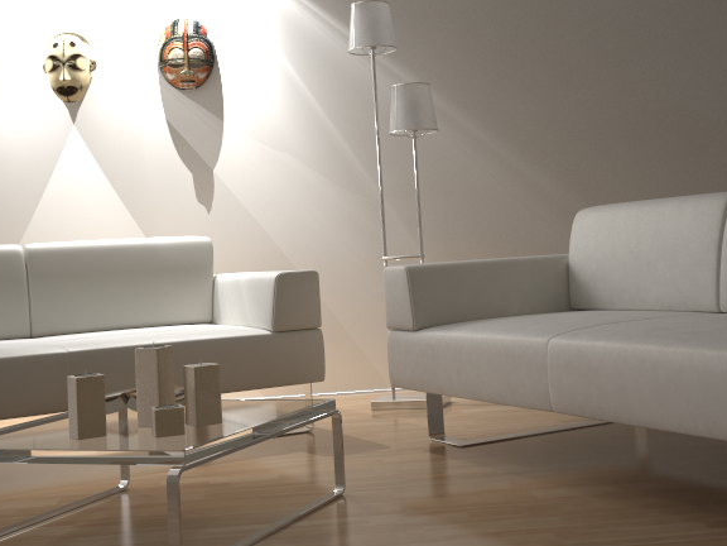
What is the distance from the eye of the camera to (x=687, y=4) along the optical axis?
5.13 m

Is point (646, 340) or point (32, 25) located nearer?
point (646, 340)

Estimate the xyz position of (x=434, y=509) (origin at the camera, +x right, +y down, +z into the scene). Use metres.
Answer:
(0.17, 0.56, 2.73)

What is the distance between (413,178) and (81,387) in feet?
9.21

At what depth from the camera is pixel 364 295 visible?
5097mm

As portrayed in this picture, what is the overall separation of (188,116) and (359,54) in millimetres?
915

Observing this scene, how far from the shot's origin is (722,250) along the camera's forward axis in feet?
10.3

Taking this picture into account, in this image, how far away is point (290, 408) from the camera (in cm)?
281

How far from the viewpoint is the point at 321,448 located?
3706mm

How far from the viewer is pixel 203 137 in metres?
5.06

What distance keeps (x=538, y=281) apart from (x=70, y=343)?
61.1 inches

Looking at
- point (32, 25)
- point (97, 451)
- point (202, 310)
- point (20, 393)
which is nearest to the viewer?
point (97, 451)

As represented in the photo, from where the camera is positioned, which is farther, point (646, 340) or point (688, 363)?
point (646, 340)

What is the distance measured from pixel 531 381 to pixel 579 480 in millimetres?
287

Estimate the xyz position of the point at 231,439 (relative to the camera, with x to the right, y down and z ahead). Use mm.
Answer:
(-285, 355, 2452)

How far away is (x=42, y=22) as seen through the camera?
16.5ft

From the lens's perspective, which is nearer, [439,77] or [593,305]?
[593,305]

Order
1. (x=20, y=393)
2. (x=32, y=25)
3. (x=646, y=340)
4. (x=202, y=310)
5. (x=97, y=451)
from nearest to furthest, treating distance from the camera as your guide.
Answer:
(x=97, y=451), (x=646, y=340), (x=20, y=393), (x=202, y=310), (x=32, y=25)

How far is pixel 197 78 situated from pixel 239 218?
2.18 ft

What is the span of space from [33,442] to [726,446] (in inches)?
76.6

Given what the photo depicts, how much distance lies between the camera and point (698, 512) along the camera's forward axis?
2533 mm

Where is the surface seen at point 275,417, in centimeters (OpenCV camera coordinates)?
(-21, 34, 267)

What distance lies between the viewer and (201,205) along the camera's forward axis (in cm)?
507
